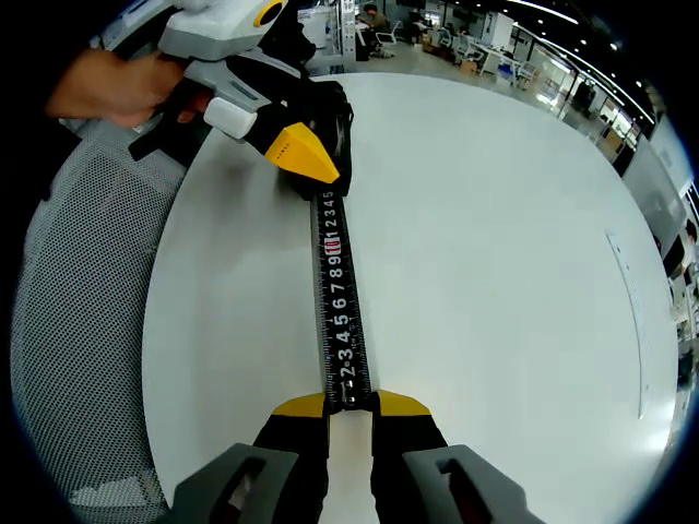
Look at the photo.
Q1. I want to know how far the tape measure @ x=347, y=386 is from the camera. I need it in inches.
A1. About 4.2 in

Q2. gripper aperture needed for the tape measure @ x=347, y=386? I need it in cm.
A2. About 2.3 cm

